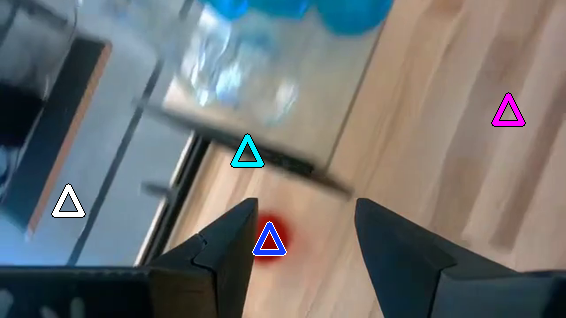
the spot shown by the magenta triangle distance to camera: 31.1 cm
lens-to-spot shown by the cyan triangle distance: 25.6 cm
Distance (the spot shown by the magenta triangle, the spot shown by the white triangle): 240.0 cm
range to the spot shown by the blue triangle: 37.4 cm
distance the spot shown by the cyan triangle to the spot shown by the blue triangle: 16.2 cm
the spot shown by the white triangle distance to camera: 194.4 cm
